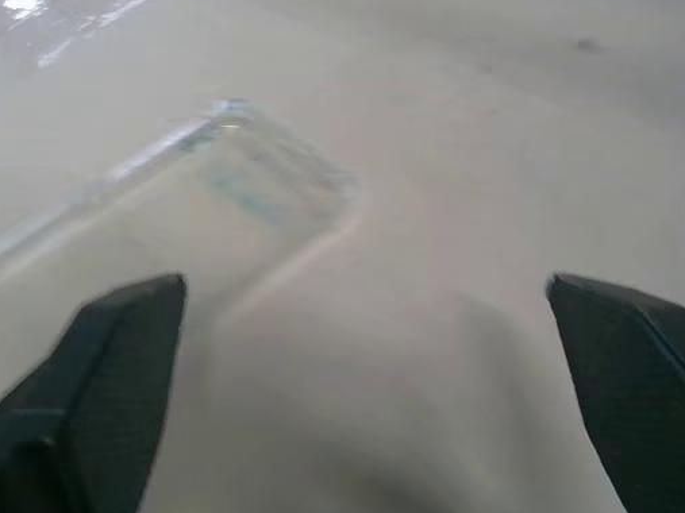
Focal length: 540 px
[request] Please report the distance between the lens and the surface at (169, 354).
[reply] Around 8.9 centimeters.
[request] which one closer to camera, the surface at (196, 142) or the surface at (84, 385)?
[reply] The surface at (84, 385) is closest.
[request] What's the range from the camera to the surface at (142, 253)?
[reply] Estimated at 15.2 centimeters.
[request] Camera distance of the surface at (204, 130)?
[reply] About 17.7 centimeters from the camera.
